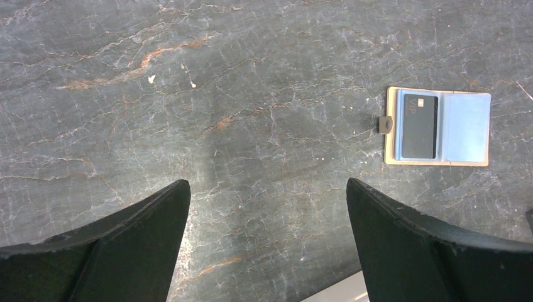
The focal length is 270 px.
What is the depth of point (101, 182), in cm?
30.9
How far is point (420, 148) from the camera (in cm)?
36.9
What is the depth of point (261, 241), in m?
0.341
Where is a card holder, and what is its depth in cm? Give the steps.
Pixel: (435, 132)
Opposite edges: (433, 164), (436, 91)
Size in the image = sqrt((436 - 433)^2 + (164 - 91)^2) = 73 px
Actual size: about 10.1 cm
Distance from the camera = focal length * actual size / size in the image = 270 * 10.1 / 73 = 37.4 cm
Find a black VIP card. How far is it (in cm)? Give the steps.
Pixel: (420, 105)
Opposite edges: (418, 157), (421, 95)
Size in the image = sqrt((421 - 418)^2 + (157 - 95)^2) = 62 px
Actual size: about 8.5 cm
Distance from the camera = focal length * actual size / size in the image = 270 * 8.5 / 62 = 37.0 cm
